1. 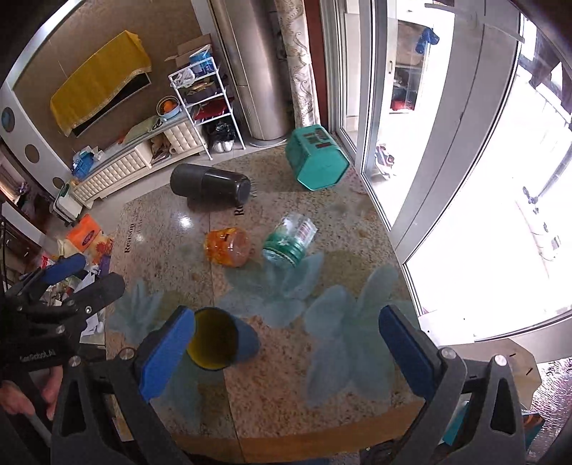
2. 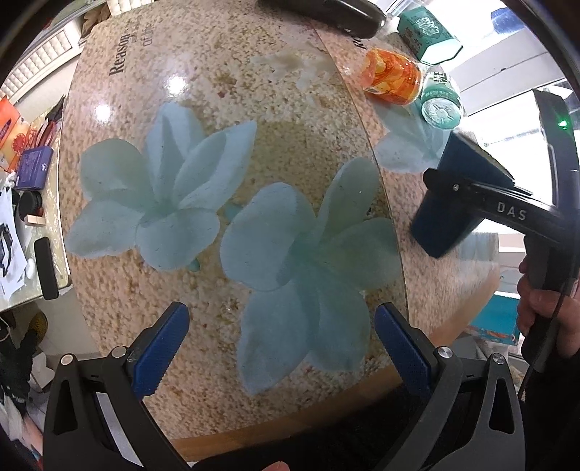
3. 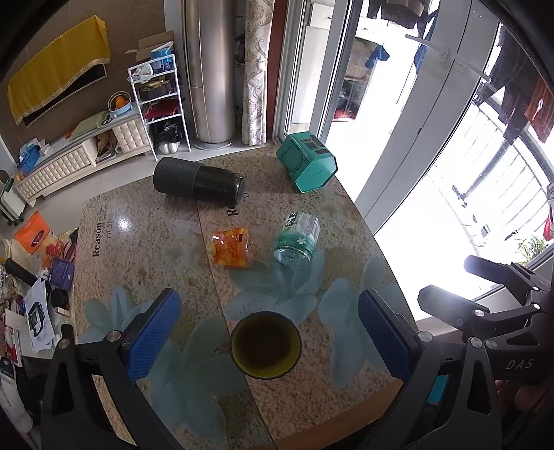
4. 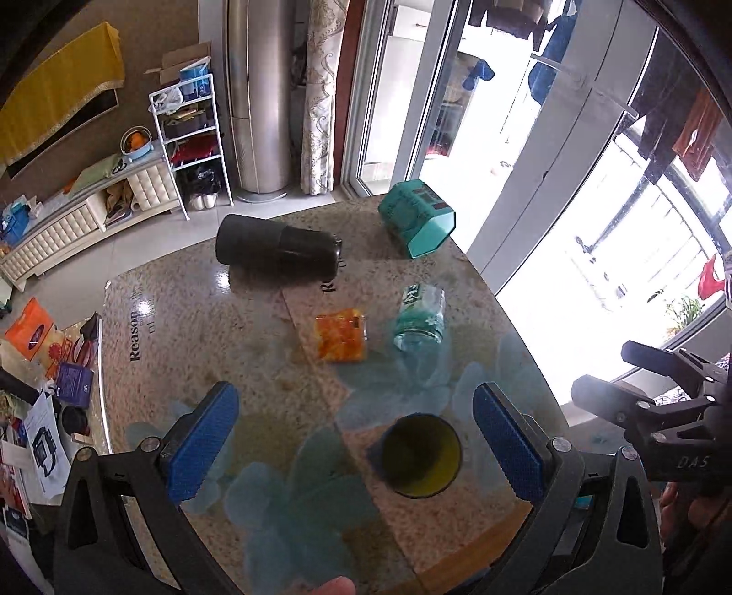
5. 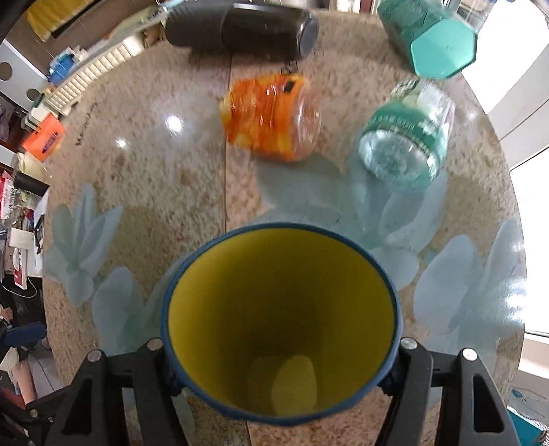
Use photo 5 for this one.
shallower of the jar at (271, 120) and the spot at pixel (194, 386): the spot at pixel (194, 386)
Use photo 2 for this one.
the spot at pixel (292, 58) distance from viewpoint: 7.4 inches
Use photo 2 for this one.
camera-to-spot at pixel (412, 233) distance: 8.5 inches
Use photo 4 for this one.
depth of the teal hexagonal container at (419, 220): 15.6 inches
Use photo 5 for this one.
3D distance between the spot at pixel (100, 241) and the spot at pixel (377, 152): 10.9 inches
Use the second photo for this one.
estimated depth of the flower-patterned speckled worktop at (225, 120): 6.8 inches
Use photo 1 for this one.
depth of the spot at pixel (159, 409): 10.8 inches
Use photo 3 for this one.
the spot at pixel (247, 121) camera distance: 57.9 inches
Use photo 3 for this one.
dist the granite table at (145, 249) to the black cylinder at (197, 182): 6.5 inches
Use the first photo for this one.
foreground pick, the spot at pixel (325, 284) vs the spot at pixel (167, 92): the spot at pixel (325, 284)
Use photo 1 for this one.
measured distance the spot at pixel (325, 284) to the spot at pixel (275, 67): 60.3 inches
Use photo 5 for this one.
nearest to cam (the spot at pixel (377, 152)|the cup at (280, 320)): the cup at (280, 320)
